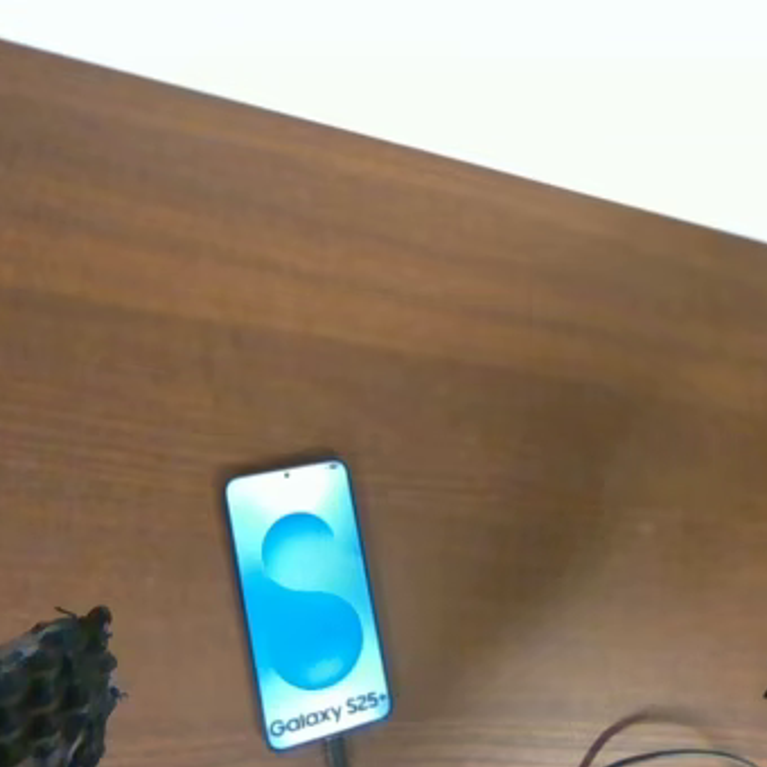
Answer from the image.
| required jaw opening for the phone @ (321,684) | 7.3 centimetres |
